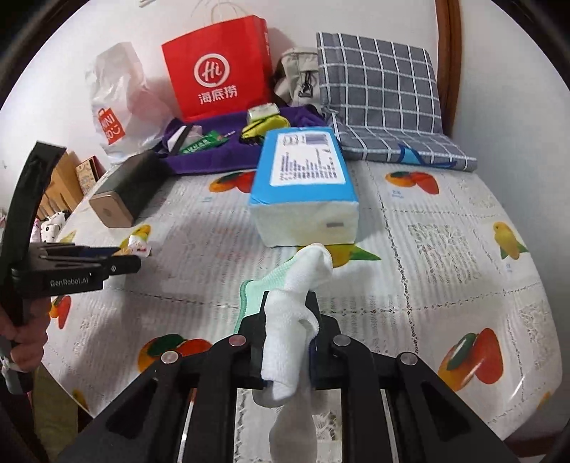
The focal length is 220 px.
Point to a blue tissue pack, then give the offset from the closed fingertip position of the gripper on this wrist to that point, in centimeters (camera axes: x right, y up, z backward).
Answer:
[303, 178], offset (1.1, 9.1, -5.4)

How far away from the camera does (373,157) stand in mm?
290

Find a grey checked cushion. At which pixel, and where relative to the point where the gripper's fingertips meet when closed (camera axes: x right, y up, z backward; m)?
[378,78], offset (0.171, 0.354, -0.184)

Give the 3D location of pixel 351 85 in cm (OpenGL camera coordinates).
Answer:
(11.5, 29.2, -32.2)

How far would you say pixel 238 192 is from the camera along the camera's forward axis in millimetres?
277

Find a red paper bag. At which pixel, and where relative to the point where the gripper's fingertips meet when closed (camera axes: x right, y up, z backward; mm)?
(217, 68), offset (-158, 417, -220)

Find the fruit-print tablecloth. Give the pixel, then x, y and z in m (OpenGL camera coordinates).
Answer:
(445, 249), at (0.162, -0.008, -0.186)

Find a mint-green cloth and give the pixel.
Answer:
[264, 289]

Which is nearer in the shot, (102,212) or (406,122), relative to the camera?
(102,212)

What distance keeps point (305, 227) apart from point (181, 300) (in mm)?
131

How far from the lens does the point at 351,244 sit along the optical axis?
0.668 ft

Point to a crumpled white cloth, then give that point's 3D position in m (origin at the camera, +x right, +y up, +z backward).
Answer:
(296, 321), at (0.003, -0.032, -0.084)

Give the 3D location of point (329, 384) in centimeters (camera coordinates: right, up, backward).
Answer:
(1.4, -5.0, -6.4)

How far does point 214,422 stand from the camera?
3.9 centimetres

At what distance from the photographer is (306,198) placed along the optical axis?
0.551 feet

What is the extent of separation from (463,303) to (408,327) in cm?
6.5

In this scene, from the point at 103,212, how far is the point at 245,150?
0.240 metres

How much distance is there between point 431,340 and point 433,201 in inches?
7.14

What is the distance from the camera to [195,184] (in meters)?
0.303

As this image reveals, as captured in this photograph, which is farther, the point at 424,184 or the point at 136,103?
the point at 136,103

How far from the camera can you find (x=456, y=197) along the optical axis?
0.238 meters

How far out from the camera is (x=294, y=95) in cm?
40.8

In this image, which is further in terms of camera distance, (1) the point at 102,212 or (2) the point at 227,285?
(1) the point at 102,212
